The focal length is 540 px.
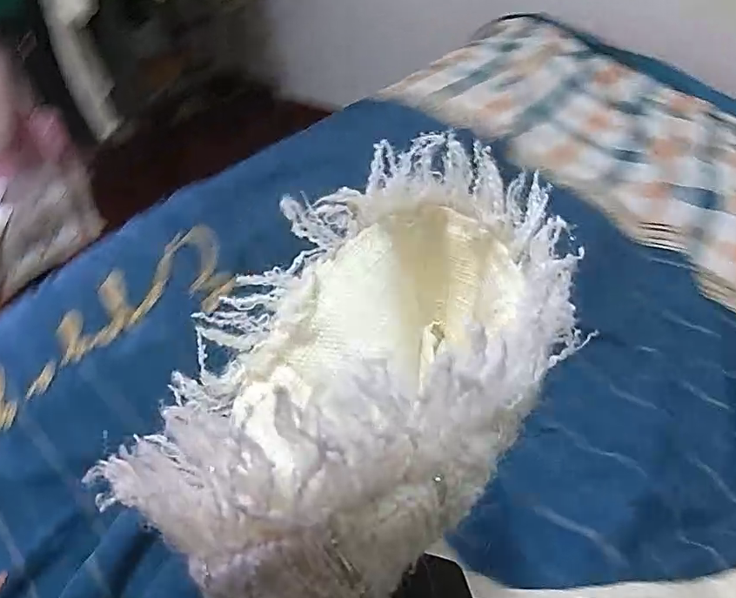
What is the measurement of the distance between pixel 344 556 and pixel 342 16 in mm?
1522

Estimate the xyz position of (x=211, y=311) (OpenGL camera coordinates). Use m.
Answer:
(-0.119, -0.008, -0.400)

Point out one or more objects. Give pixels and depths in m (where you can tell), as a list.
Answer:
- white woven garment (376, 372)
- checked blanket (636, 130): 0.662 m

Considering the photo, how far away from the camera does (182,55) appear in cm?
164.0

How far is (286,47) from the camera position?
1.554 m

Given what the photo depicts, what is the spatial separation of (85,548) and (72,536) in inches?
0.51

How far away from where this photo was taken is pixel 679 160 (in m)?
0.613

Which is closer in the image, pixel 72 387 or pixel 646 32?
pixel 72 387

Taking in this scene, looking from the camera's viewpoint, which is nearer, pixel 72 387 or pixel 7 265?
pixel 72 387

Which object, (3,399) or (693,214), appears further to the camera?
(693,214)

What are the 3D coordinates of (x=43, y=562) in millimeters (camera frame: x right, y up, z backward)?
(-194, -152, -250)

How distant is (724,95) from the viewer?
0.746 metres

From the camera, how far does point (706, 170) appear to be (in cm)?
60.2

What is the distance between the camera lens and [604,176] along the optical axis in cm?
57.6

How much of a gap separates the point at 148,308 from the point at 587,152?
526 millimetres

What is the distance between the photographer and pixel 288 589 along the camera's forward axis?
70 mm

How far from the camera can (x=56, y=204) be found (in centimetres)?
126.4

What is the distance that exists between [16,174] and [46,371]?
1.177m
